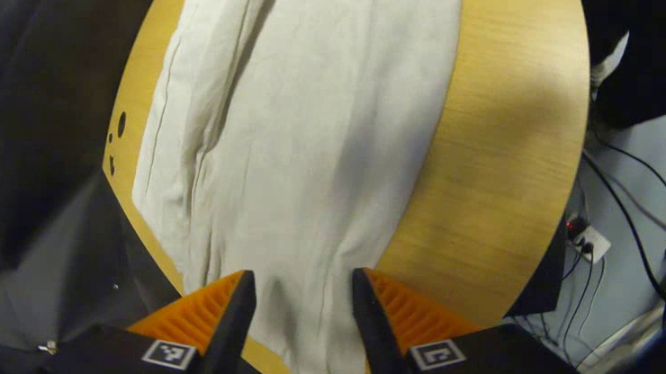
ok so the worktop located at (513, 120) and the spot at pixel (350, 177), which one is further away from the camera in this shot the spot at pixel (350, 177)
